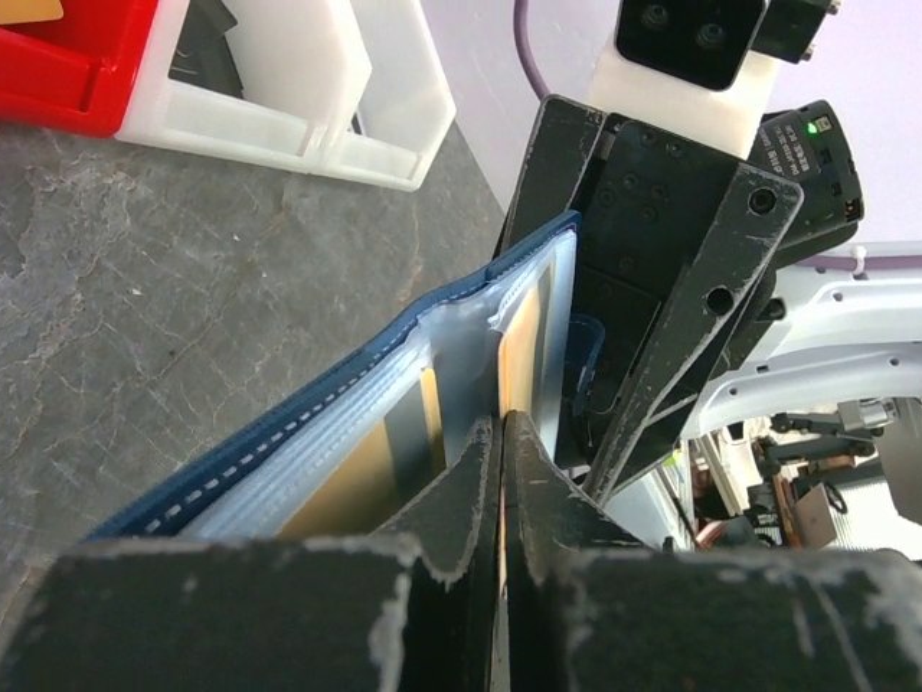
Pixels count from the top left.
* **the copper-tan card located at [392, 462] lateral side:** Left.
